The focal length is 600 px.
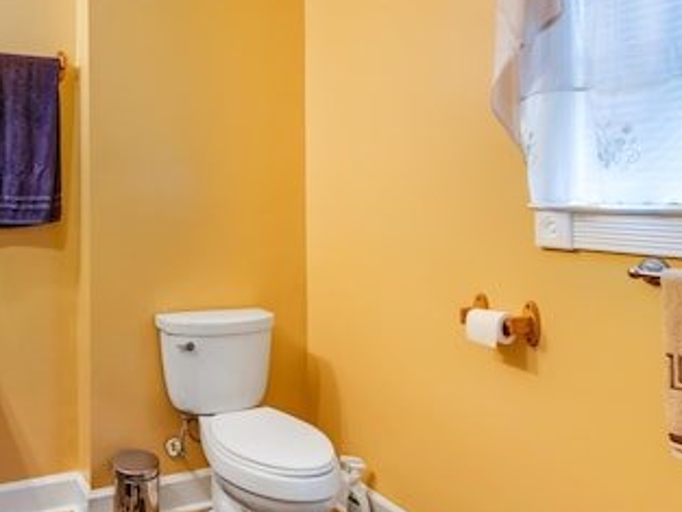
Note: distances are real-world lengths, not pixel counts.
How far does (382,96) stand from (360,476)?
51.0 inches

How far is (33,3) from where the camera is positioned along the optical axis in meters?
1.91

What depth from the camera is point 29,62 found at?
184 cm

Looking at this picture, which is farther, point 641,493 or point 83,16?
point 83,16

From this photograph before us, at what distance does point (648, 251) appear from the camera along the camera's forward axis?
1470mm

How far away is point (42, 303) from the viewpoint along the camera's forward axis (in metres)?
2.03

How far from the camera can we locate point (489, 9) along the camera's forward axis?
5.58 feet

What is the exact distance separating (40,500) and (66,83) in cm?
152

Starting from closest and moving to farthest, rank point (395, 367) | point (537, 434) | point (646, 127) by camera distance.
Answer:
point (646, 127), point (537, 434), point (395, 367)

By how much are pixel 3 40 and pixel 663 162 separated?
1.98 m

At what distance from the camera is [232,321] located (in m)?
2.10

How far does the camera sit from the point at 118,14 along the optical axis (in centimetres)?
194

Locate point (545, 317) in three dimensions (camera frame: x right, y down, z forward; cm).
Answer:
(48, 14, 168)

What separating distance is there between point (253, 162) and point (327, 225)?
379mm

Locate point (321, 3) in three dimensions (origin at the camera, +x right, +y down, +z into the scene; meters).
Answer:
(-0.09, -1.00, 2.31)

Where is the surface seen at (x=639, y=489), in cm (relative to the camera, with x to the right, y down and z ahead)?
(61, 49, 155)

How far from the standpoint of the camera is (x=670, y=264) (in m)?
1.44

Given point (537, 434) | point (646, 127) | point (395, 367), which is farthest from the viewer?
point (395, 367)

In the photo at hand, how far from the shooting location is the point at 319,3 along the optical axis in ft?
7.60

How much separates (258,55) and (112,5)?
0.61 metres

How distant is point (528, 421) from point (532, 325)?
25 centimetres

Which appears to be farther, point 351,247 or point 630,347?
point 351,247
